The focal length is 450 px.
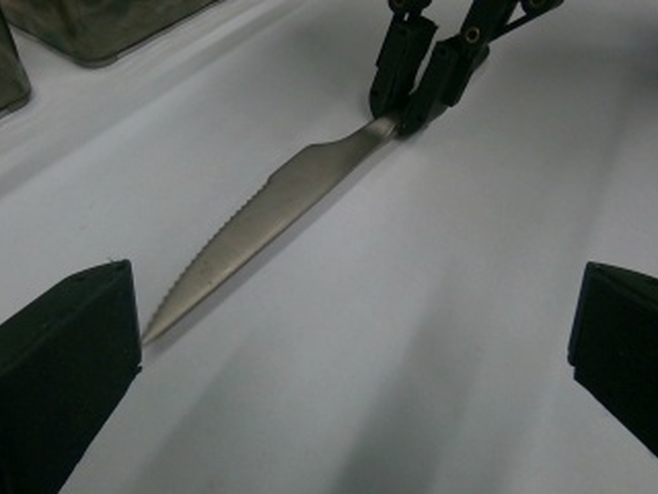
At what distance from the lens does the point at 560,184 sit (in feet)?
0.648

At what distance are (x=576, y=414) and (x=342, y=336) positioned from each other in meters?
0.075

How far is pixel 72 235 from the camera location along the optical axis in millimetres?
141

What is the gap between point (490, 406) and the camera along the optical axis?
133 millimetres

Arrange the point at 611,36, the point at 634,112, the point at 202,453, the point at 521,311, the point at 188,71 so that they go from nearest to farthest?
the point at 202,453 < the point at 521,311 < the point at 188,71 < the point at 634,112 < the point at 611,36

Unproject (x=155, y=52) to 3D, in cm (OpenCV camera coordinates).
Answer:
(-8.0, -8.9, 20.2)

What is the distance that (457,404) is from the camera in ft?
0.431

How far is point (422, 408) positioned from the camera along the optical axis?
5.07 inches

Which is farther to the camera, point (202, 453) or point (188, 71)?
point (188, 71)

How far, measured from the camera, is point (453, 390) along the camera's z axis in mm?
134

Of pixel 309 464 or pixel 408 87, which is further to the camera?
pixel 408 87

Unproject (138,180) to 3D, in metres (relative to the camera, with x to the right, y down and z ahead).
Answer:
(-0.069, -0.024, 0.159)

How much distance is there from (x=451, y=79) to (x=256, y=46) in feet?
0.326

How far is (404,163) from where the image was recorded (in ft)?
0.615

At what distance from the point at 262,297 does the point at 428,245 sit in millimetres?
64

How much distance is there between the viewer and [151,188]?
157mm

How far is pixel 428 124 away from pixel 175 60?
119 millimetres
